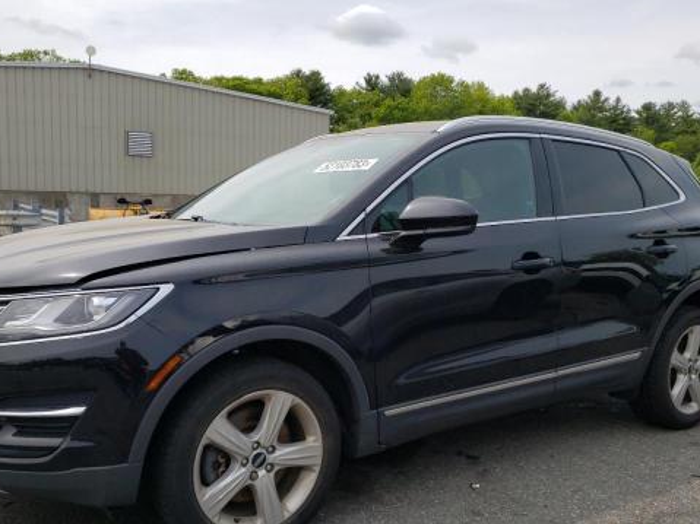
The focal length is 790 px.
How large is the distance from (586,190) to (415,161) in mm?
1200

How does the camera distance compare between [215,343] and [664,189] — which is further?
[664,189]

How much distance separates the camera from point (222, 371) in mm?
2888

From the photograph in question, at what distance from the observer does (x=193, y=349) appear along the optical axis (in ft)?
9.06

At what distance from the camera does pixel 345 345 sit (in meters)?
3.15

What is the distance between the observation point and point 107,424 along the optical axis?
2644 mm

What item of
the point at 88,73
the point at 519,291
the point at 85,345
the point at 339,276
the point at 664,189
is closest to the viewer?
the point at 85,345

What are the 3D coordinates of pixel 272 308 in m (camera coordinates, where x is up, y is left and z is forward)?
(-0.18, 0.29, 2.96)

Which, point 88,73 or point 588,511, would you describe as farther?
point 88,73

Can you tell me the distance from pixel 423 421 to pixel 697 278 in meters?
2.22

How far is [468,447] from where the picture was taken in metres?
4.35

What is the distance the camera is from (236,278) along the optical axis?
2922 millimetres

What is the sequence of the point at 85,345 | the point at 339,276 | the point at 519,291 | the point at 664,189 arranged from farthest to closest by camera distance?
the point at 664,189
the point at 519,291
the point at 339,276
the point at 85,345

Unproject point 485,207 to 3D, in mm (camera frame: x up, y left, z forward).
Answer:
(259, -652, 3818)

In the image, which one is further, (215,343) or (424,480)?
(424,480)

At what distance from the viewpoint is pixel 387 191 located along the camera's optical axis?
136 inches

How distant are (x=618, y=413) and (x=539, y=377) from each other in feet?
4.94

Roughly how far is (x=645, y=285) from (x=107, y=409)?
3043 millimetres

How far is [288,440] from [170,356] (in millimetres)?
687

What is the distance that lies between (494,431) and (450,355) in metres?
1.32

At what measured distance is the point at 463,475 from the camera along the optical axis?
3939 millimetres

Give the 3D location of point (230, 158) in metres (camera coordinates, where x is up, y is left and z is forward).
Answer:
(3.64, 4.21, 27.72)

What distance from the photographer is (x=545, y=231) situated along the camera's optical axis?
395 centimetres
